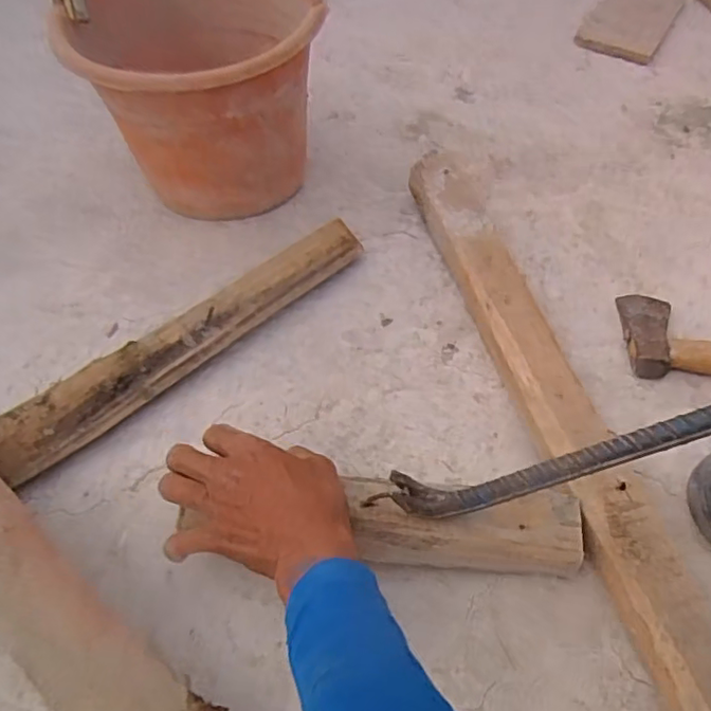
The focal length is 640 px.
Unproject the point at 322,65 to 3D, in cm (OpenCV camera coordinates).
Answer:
(-4.6, -44.5, 101.9)

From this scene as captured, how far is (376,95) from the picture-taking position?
956mm

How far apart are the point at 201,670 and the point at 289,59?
0.536 m

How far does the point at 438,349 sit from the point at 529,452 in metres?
0.142

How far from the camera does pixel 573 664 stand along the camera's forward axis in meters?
0.440

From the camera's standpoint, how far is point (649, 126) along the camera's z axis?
90.2 cm

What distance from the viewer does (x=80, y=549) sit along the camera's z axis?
19.98 inches

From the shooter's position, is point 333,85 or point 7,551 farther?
point 333,85

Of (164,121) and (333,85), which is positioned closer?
(164,121)

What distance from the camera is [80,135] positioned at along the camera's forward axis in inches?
33.88

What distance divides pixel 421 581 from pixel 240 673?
14.6cm

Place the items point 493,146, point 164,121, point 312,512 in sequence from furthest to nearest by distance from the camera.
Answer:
point 493,146
point 164,121
point 312,512

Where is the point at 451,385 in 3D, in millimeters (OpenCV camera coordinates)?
(94, 30, 602)

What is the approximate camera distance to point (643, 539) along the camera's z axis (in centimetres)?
46.1

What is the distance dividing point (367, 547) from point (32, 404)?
30.2cm

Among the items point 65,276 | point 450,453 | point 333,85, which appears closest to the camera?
point 450,453

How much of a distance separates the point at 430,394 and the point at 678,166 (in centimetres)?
53.1

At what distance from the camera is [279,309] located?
2.156ft

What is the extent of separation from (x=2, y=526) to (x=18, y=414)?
12.2 centimetres

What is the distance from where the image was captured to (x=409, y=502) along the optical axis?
0.463 metres

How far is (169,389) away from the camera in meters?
0.601

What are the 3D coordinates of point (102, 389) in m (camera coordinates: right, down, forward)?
(-0.213, 0.031, 0.569)

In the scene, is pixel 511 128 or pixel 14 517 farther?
pixel 511 128
